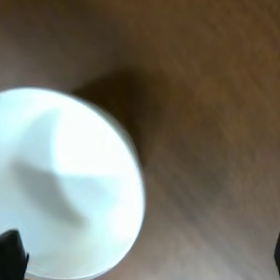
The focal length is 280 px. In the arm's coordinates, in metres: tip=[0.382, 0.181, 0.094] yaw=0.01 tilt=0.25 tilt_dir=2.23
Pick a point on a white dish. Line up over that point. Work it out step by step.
White dish: pixel (43, 186)
Spot straight below the gripper: (175, 156)
Gap right in the picture ≈ -0.097 m
Gap up in the picture ≈ -0.028 m
Picture right, in the arm's axes = (cos(yaw), sin(yaw)) = (cos(0.01), sin(0.01)) = (1.000, 0.010)
Picture up, in the arm's axes = (-sin(yaw), cos(yaw)) = (-0.010, 1.000)
Move = gap right · picture right + gap up · picture up = -0.097 · (1.000, 0.010) + (-0.028) · (-0.010, 1.000) = (-0.097, -0.029) m
New position = tip + move = (0.382, 0.181) + (-0.097, -0.029) = (0.285, 0.152) m
Length of the move = √((-0.097)² + (-0.029)²) = 0.101 m
Already lined up (within 0.02 m)? 0.101 ≥ 0.02, so no
